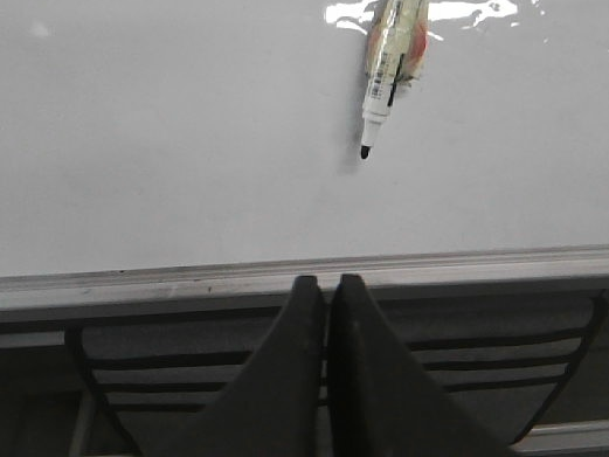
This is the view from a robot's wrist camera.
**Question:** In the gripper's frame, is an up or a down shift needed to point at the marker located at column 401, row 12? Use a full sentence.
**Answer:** In the gripper's frame, pointing straight at the marker located at column 401, row 12 requires the gripper to move up.

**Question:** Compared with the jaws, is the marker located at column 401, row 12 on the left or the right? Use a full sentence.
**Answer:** Horizontally, the marker located at column 401, row 12 is offset from the gripper to the right.

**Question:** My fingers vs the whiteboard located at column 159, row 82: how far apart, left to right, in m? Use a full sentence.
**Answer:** The lateral move that lines the hand up with the whiteboard located at column 159, row 82 is 0.085 metres left.

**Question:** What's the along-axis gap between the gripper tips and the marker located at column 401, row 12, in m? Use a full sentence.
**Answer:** Measured along the approach axis, the fingertips are short of the marker located at column 401, row 12 by 0.186 metres.

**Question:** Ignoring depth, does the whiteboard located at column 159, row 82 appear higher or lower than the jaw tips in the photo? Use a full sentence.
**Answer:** In the photo, the whiteboard located at column 159, row 82 appears higher than the jaw tips.

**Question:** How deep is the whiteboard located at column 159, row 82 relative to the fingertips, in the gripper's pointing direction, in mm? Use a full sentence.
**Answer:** The approach depth from the fingertips to the whiteboard located at column 159, row 82 is about 199 millimetres.

